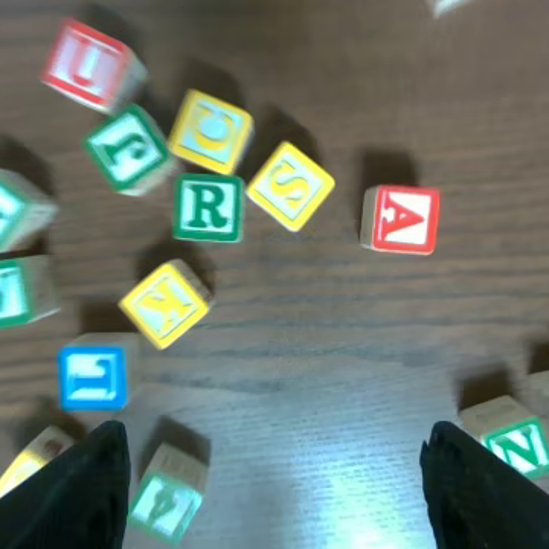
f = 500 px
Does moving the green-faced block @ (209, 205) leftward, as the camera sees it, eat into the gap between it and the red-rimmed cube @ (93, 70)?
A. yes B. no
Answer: A
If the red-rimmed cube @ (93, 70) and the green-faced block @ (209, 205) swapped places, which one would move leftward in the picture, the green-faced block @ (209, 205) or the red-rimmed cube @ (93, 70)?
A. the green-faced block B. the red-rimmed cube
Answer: A
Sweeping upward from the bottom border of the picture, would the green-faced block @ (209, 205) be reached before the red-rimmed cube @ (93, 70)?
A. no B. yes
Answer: B
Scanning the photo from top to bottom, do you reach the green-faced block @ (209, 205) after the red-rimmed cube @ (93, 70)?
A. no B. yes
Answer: B
